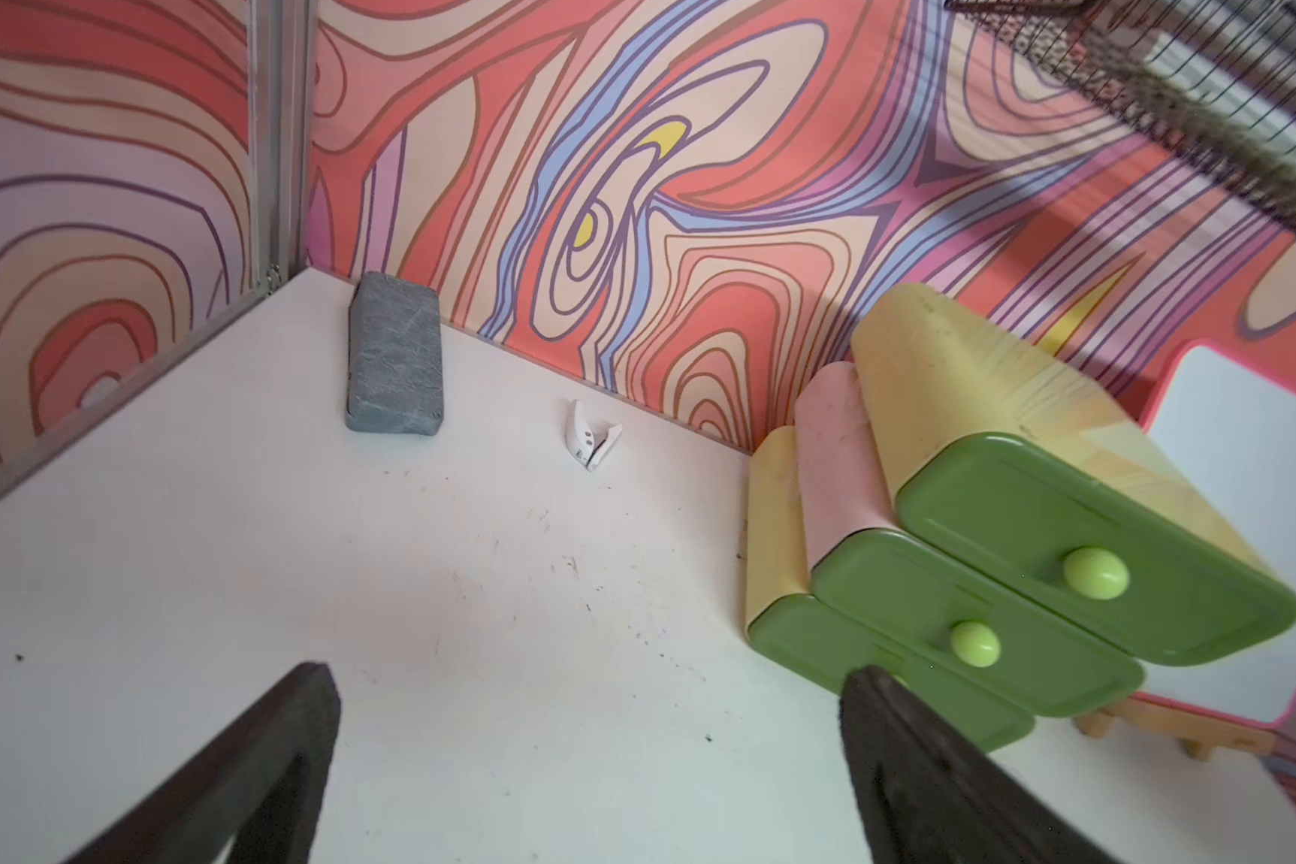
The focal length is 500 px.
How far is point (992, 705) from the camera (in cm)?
34.1
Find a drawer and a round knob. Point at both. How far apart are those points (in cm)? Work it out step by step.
Drawer: at (886, 578), depth ≈ 30.7 cm
Round knob: at (1096, 572), depth ≈ 25.6 cm
Gap in the image plane ≈ 8.1 cm
Depth gap = 30.7 - 25.6 = 5.1 cm
Straight-line distance = √(gap in the image plane² + depth gap²) = √(8.1² + 5.1²) = 9.6 cm
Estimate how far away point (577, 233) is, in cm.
48.1
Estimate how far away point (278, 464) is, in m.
0.331
